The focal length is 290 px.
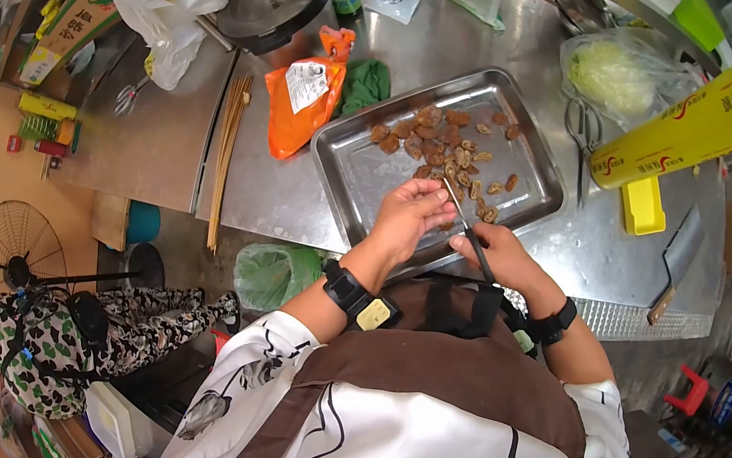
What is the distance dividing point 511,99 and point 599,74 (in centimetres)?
19.7

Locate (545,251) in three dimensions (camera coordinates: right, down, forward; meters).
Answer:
(0.327, 0.040, 0.451)

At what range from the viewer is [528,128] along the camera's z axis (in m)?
0.436

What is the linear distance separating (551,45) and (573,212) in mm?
397

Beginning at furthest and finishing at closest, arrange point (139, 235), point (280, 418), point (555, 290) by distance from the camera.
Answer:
point (139, 235), point (555, 290), point (280, 418)

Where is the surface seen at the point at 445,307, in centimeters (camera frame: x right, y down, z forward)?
(9.3, 9.2, 32.0)

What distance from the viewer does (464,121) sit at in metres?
0.467

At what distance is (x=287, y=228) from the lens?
0.536 m

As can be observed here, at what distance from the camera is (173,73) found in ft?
1.844

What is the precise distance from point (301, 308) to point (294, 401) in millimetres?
157

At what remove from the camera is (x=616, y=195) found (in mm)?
424

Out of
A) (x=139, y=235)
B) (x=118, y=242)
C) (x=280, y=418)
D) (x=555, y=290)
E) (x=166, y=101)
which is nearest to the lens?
(x=280, y=418)

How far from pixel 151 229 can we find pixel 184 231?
11.41 inches

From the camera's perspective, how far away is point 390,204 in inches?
14.07

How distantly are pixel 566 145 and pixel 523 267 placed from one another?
1.067ft

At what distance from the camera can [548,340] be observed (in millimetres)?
290

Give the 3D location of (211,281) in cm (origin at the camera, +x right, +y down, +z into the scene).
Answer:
(-86.7, 29.4, 144.0)

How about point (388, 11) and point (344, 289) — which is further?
point (388, 11)

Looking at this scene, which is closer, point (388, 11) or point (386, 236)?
point (386, 236)

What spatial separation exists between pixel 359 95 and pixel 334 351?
1.404 ft

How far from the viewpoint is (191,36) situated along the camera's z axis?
53.1 cm

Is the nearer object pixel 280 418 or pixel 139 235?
pixel 280 418

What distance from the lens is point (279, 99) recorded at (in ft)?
1.604
